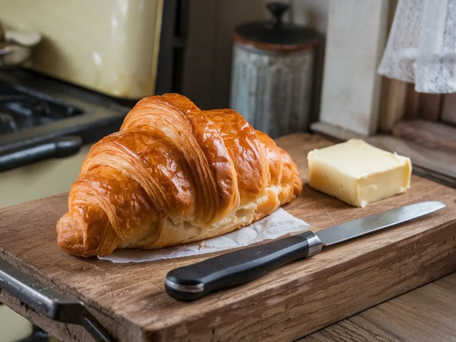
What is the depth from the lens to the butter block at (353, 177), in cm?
106.7
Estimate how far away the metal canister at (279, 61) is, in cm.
130.1
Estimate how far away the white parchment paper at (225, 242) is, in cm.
99.2
